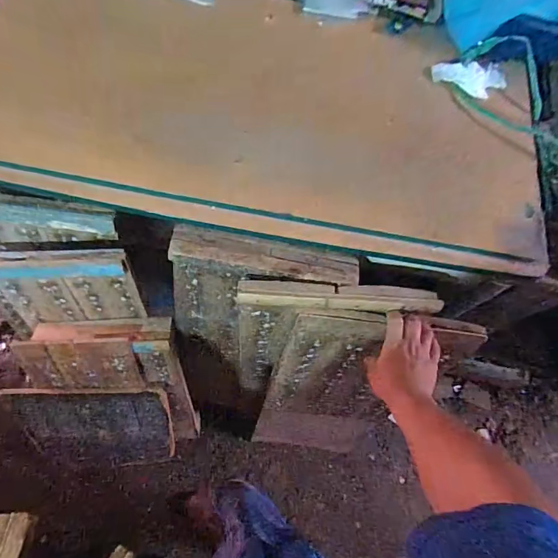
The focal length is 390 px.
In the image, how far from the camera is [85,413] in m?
0.952

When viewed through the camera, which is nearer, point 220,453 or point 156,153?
point 156,153

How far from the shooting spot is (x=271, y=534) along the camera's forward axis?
51.2 centimetres

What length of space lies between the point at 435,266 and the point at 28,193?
2.409ft

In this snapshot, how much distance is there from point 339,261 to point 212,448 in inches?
33.12

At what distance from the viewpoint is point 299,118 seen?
70.5 cm

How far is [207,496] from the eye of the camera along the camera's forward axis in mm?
1175

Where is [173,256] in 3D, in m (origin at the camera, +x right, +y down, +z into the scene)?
(-0.178, -0.035, 0.642)

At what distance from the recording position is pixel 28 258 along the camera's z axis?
722 millimetres

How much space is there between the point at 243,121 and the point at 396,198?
0.288 m

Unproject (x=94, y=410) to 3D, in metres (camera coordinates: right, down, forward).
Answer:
(-0.485, 0.344, 0.958)

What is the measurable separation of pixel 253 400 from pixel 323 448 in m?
0.271

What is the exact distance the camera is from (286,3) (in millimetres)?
839

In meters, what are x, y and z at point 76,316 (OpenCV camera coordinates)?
(-0.466, 0.088, 0.851)

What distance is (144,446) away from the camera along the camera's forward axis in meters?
1.060

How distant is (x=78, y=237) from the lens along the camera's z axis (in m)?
0.791

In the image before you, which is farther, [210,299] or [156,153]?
[210,299]

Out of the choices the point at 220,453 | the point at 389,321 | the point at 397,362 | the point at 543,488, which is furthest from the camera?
the point at 543,488

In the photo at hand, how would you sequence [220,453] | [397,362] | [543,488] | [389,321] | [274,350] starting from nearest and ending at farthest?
[397,362], [389,321], [274,350], [220,453], [543,488]

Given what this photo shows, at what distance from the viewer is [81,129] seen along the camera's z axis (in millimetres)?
659

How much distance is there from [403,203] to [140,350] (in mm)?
586

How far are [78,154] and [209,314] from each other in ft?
1.236
